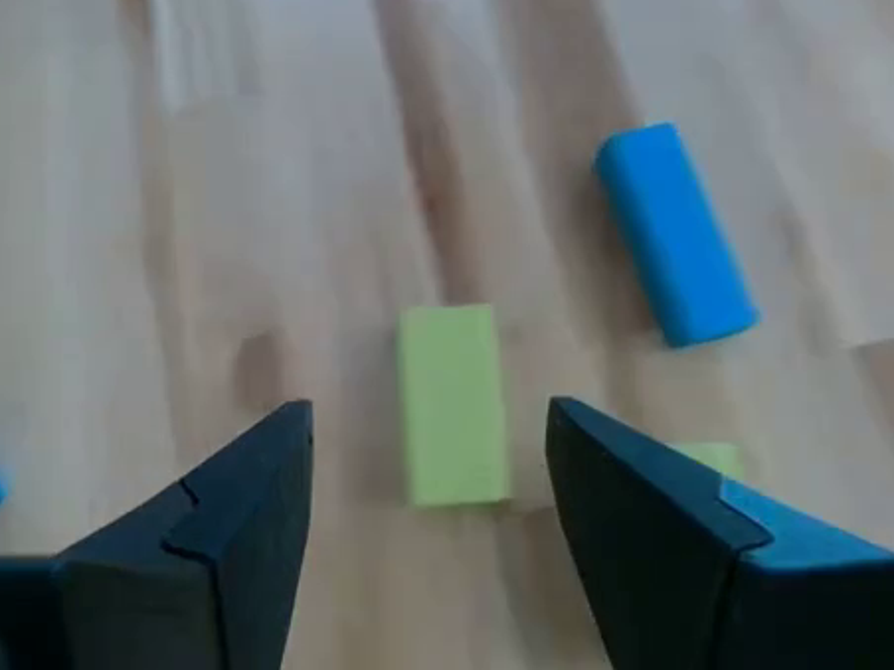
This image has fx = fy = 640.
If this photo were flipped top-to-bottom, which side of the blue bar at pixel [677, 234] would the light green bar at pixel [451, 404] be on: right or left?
left
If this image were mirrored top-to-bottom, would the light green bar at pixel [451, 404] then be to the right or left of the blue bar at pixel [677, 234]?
left
